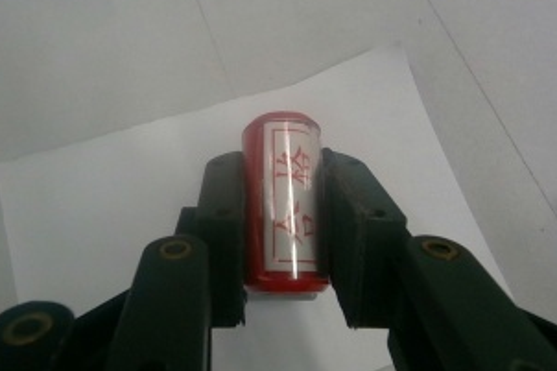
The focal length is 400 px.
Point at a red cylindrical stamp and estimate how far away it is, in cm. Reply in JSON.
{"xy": [281, 137], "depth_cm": 9.5}
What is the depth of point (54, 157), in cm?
14.4
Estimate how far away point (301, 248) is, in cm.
8.6
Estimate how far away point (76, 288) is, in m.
0.130
